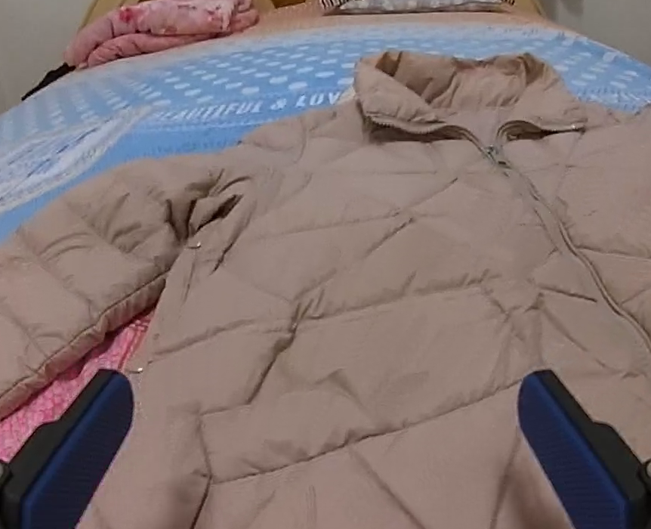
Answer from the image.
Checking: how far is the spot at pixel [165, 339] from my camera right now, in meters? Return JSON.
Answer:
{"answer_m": 0.212}
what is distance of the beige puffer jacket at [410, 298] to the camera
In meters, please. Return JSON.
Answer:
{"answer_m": 0.203}
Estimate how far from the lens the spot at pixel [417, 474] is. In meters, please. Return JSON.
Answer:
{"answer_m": 0.133}
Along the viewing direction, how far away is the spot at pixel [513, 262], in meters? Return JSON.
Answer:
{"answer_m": 0.218}
